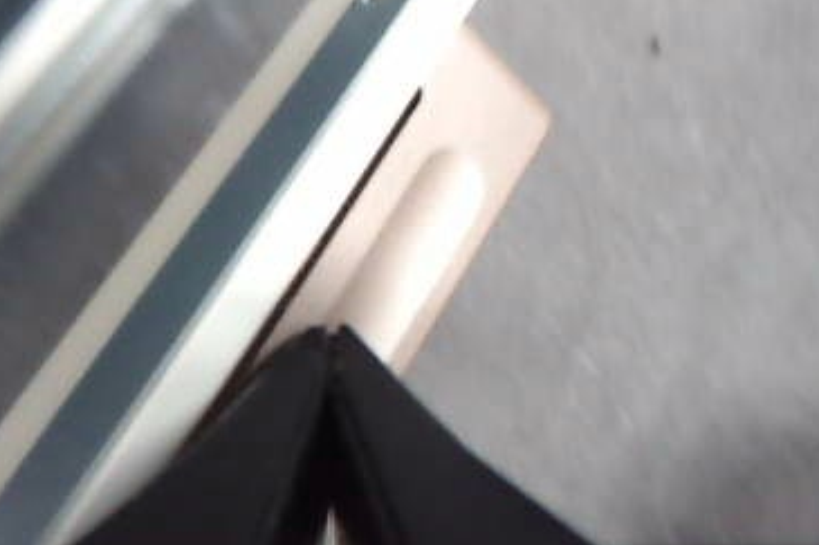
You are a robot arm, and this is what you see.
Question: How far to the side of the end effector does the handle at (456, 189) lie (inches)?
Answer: right: 0.7 in

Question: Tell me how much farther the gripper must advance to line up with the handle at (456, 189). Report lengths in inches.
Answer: 0.9 in

